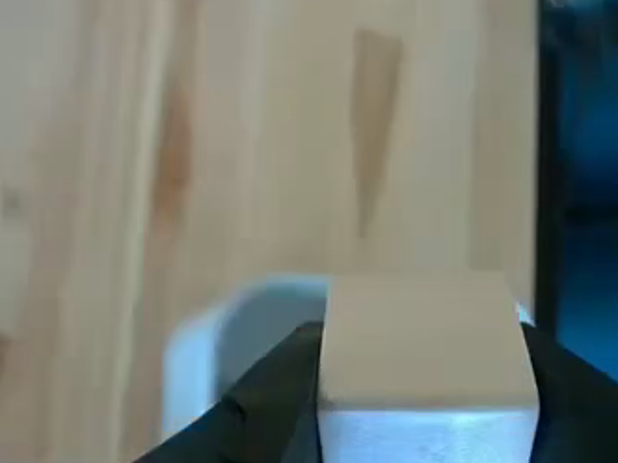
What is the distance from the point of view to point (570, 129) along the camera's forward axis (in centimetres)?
38.9

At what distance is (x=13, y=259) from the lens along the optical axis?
9.54 inches

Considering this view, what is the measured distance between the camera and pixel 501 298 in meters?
0.10

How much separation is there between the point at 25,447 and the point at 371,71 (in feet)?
0.79

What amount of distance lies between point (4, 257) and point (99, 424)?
76 mm

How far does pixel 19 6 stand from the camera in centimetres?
25.4

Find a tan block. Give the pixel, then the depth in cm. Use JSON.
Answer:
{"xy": [427, 391], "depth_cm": 8.2}

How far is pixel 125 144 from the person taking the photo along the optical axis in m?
0.27

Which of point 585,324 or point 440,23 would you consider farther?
point 585,324

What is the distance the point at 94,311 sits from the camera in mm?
252

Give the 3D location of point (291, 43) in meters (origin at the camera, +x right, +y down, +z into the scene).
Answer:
(-0.008, -0.095, 0.309)

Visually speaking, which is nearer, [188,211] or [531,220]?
[188,211]

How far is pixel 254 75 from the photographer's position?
0.976 ft

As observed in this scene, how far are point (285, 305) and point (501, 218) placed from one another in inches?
7.96

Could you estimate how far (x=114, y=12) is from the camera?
0.27 m

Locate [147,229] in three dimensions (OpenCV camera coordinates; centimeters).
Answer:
(-6.8, -0.1, 26.6)

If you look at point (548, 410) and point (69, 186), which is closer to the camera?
point (548, 410)

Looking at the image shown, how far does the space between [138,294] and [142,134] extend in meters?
0.07
